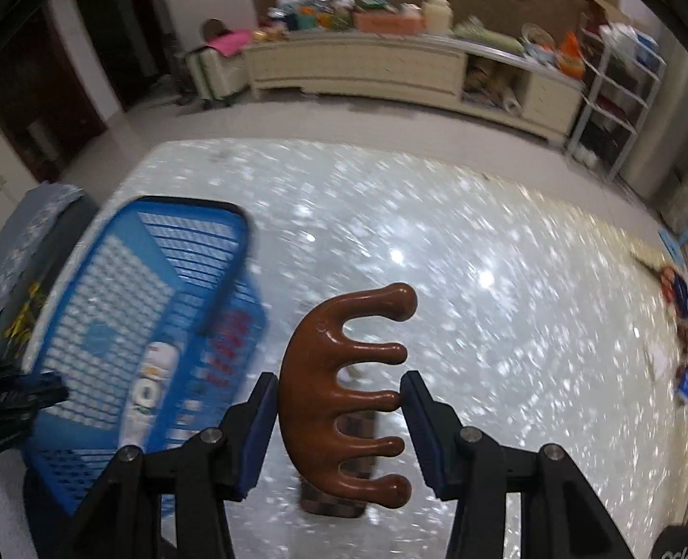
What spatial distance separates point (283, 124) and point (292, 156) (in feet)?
3.897

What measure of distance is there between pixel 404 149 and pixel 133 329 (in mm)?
1260

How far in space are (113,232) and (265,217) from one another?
0.704ft

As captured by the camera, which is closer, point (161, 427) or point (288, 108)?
point (161, 427)

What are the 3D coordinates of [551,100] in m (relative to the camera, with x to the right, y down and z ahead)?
(1.040, -0.942, 1.020)

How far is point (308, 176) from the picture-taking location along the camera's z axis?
452 mm

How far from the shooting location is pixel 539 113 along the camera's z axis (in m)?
1.120

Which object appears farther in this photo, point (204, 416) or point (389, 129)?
point (389, 129)

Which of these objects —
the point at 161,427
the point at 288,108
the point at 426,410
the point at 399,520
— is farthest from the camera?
the point at 288,108

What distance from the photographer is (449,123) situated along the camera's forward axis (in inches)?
52.51

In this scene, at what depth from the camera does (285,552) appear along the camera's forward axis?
189 mm

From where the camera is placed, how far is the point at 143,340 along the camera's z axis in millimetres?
306

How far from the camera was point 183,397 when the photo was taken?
7.06 inches

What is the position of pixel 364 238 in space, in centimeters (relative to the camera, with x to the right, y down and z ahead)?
(2.6, -5.2, 37.5)

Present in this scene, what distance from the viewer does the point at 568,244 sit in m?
0.351

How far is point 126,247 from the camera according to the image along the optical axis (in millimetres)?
279

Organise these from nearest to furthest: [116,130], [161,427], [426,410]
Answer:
[426,410], [161,427], [116,130]

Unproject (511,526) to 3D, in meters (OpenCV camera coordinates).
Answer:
(0.172, 0.243, 0.183)

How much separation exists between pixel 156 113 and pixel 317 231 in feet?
9.134

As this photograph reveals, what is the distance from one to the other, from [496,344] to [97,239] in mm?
457

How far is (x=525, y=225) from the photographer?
1.225 ft

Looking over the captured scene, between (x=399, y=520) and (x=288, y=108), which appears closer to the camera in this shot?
(x=399, y=520)

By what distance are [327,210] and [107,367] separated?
35.6 cm
